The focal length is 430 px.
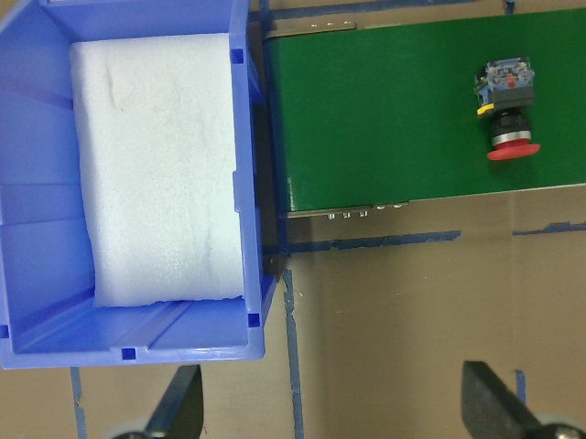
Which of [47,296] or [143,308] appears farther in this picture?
[143,308]

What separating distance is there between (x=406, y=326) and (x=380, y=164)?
189 millimetres

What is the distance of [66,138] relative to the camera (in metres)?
0.420

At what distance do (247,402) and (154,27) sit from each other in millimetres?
407

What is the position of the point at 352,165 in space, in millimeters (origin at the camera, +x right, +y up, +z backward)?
(46, 50, -388)

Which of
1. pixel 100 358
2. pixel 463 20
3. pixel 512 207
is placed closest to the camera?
pixel 100 358

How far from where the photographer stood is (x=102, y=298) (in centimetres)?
44.0

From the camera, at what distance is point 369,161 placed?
0.387m

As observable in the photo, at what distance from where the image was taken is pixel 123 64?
1.373ft

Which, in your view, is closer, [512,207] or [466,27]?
[466,27]

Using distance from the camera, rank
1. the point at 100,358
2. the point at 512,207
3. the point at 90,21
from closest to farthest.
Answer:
the point at 100,358, the point at 90,21, the point at 512,207

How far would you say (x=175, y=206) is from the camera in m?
0.432

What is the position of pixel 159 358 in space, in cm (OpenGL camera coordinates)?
(-11.0, -10.9, -33.3)

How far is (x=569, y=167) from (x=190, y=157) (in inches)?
13.93

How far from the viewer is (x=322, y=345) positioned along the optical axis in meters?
0.469

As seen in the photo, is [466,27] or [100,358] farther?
[466,27]

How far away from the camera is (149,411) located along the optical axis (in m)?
0.485

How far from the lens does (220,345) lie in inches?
13.30

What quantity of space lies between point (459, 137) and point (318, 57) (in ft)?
0.475

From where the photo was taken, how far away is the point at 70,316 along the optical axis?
0.407 metres

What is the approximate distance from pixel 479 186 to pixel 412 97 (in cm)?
10.0

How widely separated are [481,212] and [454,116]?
0.115m

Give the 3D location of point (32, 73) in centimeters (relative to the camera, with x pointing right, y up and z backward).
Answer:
(-23.8, 13.0, -37.7)
